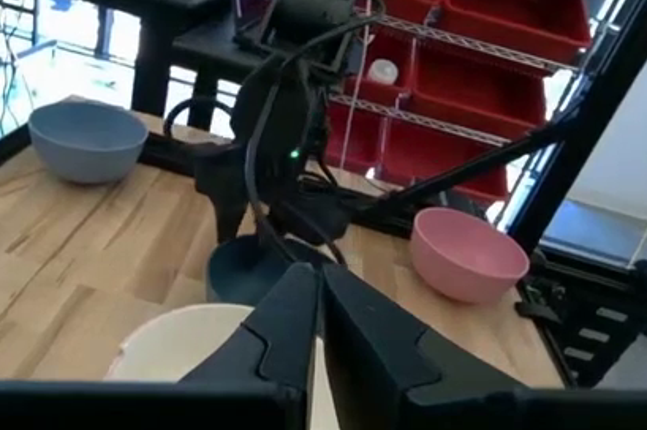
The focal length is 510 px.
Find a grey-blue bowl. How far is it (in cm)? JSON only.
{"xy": [87, 133], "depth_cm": 72.4}
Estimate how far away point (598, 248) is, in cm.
276.2
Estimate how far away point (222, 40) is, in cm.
111.0
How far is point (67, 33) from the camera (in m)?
3.482
